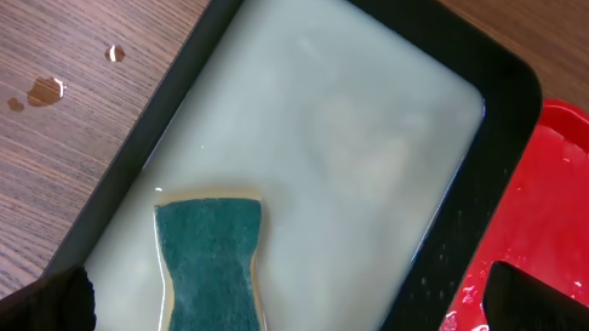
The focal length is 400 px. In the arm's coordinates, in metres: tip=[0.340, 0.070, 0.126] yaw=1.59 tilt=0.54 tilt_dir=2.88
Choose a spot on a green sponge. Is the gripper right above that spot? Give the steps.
Green sponge: at (209, 224)
Where the gripper would land: (250, 224)
Gap right in the image ≈ -0.021 m
Gap up in the image ≈ 0.000 m
Image right, in the arm's axes = (cos(yaw), sin(yaw)) = (cos(1.59), sin(1.59)) = (-0.019, 1.000)
Image up, in the arm's axes = (-sin(yaw), cos(yaw)) = (-1.000, -0.019)
Move = gap right × image right + gap up × image up = -0.021 × (-0.019, 1.000) + 0.000 × (-1.000, -0.019) = (0.000, -0.021) m
Target = tip + move = (0.340, 0.070) + (0.000, -0.021) = (0.340, 0.049) m
Distance to move = √(0.000² + (-0.021)²) = 0.021 m
Lined up (within 0.02 m)? 0.021 ≥ 0.02, so no
